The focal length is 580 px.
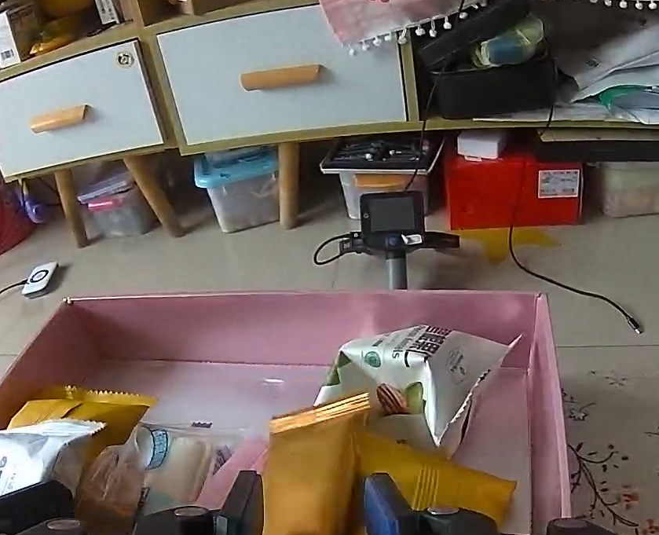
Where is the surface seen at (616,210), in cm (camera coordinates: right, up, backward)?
(49.4, 11.0, -92.4)

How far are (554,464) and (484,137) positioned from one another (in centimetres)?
78.9

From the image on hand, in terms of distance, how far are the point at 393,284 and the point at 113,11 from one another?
0.706 m

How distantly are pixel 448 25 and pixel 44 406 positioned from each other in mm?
740

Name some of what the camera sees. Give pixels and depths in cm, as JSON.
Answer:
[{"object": "open pink box", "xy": [298, 326], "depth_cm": 27.7}, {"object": "low cabinet", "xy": [283, 78], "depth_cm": 84.5}, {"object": "yellow packet", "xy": [440, 487], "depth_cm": 17.7}, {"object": "green-and-white pouch", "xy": [424, 381], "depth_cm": 20.9}]

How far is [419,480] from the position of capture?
7.05 inches

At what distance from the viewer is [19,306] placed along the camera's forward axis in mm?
996

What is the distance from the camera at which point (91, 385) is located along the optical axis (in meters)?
0.298

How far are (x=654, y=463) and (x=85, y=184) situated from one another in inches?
43.45

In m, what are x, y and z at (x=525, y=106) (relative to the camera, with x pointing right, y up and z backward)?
(0.291, 0.247, -0.819)

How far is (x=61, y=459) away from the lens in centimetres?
17.5

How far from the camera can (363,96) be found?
0.858 meters

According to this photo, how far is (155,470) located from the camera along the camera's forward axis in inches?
8.24

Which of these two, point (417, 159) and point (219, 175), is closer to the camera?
point (417, 159)

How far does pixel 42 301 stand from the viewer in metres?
0.993

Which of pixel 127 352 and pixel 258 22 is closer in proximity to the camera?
pixel 127 352

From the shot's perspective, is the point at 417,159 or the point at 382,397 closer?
the point at 382,397

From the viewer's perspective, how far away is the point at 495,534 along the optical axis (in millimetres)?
82
